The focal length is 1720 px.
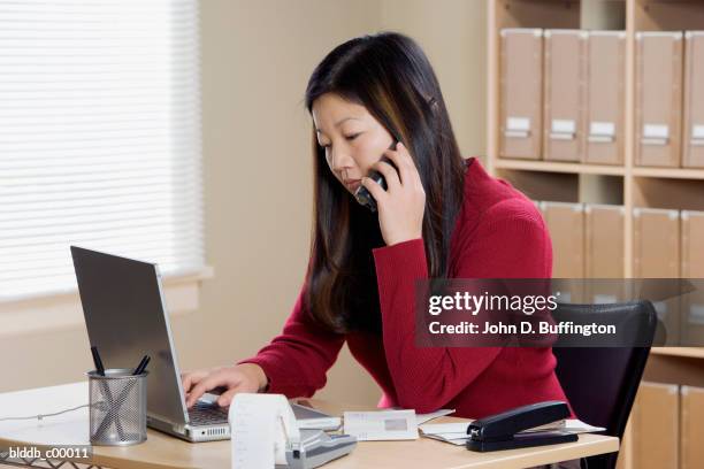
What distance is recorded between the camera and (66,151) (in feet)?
17.2

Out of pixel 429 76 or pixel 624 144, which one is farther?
pixel 624 144

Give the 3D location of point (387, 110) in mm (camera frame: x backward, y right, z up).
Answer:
(-3233, 66, 232)

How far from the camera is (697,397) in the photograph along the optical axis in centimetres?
519

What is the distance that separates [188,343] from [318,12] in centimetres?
137

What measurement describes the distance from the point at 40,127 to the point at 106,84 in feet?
1.07

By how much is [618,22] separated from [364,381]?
1785mm

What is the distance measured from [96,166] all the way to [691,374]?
2004 millimetres

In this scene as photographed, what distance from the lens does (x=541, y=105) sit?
5.57 meters

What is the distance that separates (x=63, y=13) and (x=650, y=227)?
190cm

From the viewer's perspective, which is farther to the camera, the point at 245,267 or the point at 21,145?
the point at 245,267

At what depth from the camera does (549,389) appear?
128 inches

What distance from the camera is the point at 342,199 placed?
3516mm

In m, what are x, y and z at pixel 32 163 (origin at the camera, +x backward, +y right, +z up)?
(-5.12, -0.95, 0.21)

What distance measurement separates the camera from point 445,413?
10.3ft

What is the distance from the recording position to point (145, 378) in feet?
9.48

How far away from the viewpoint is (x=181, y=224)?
5.72 meters

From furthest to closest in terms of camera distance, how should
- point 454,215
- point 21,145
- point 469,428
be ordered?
point 21,145 → point 454,215 → point 469,428

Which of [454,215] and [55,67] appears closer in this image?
[454,215]

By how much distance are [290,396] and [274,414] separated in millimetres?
993

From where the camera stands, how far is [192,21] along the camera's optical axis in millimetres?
5684

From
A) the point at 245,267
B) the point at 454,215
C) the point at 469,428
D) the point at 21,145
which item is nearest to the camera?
the point at 469,428

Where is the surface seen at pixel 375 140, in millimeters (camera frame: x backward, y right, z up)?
(-3231, 44, 176)
